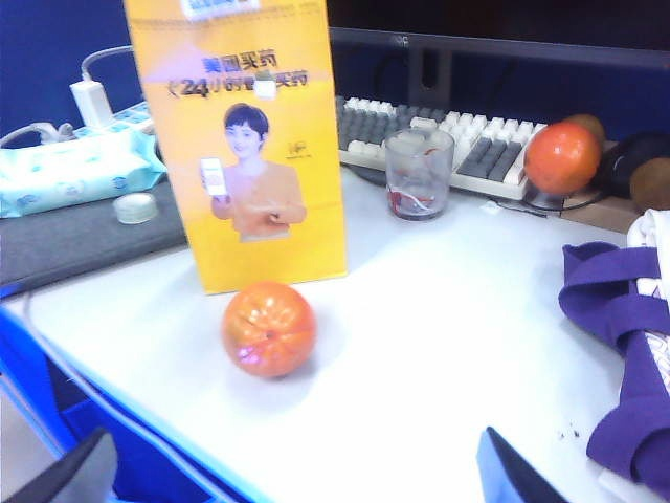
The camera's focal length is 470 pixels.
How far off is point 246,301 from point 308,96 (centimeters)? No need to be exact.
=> Approximately 17 cm.
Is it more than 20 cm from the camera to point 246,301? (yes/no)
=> Yes.
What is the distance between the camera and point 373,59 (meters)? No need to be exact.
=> Approximately 0.78 m.
